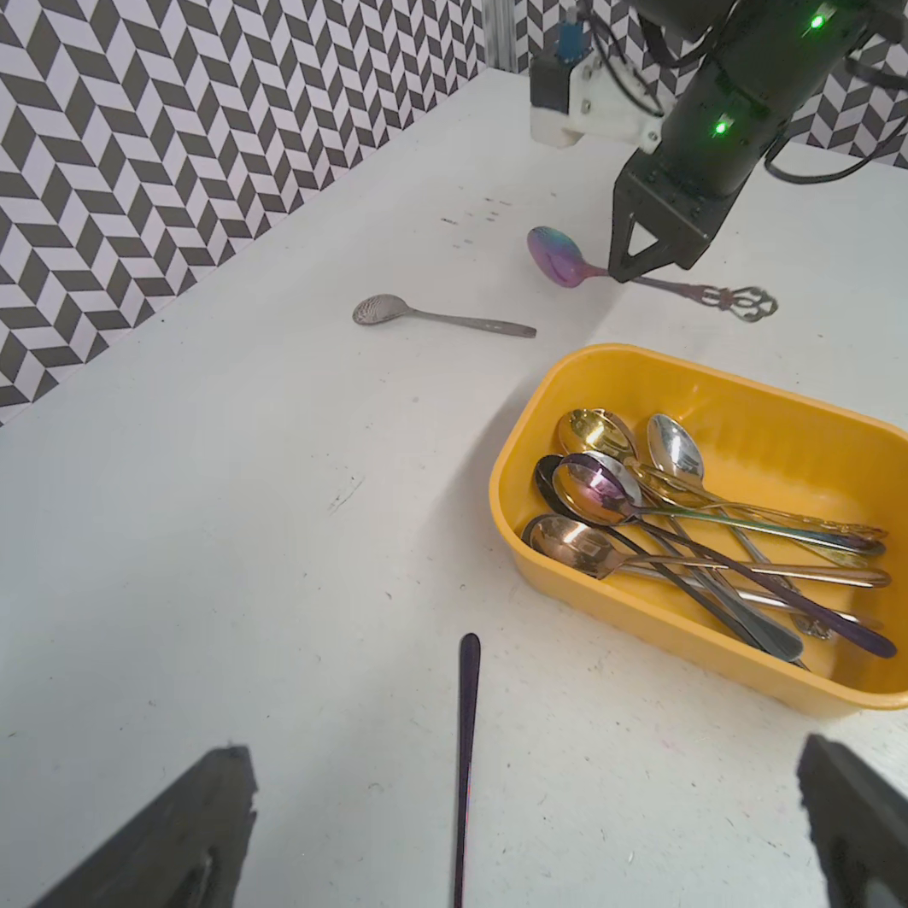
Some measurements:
Question: How should I move, left or right, to get my gripper in line with the storage box near x=792, y=454?
Answer: right

